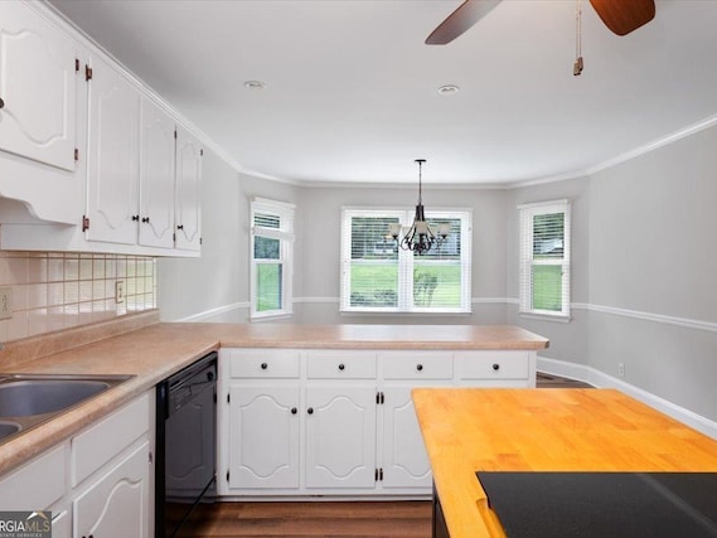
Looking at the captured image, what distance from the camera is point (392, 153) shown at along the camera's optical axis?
433 cm

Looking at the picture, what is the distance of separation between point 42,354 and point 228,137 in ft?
8.08

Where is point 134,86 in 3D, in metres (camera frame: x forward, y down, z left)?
(2.19, -0.87, 1.07)

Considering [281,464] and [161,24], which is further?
[281,464]

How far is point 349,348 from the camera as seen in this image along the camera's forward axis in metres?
2.46

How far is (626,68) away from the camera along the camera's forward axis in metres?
2.42

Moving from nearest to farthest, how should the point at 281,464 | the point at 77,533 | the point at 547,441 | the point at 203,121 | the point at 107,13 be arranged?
the point at 547,441 < the point at 77,533 < the point at 107,13 < the point at 281,464 < the point at 203,121

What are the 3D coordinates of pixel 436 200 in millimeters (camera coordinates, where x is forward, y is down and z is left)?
(6106, -929, -1070)

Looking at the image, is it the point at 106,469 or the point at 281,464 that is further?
the point at 281,464

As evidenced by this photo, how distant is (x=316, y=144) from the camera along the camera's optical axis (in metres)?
4.07

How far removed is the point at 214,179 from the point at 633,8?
11.9 feet

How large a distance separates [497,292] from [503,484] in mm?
5533

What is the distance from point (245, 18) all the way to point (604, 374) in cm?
479

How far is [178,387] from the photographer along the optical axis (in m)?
1.94

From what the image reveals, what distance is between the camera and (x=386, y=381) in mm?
2465

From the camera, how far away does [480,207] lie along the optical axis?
20.0ft

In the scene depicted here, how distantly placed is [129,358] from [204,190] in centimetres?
226

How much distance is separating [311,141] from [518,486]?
142 inches

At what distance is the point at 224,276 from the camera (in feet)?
15.0

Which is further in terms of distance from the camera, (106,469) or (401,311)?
(401,311)

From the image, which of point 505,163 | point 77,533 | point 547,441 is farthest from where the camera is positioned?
point 505,163

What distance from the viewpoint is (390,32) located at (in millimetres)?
2095

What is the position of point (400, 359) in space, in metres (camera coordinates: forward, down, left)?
(2.46, 0.50, -0.23)
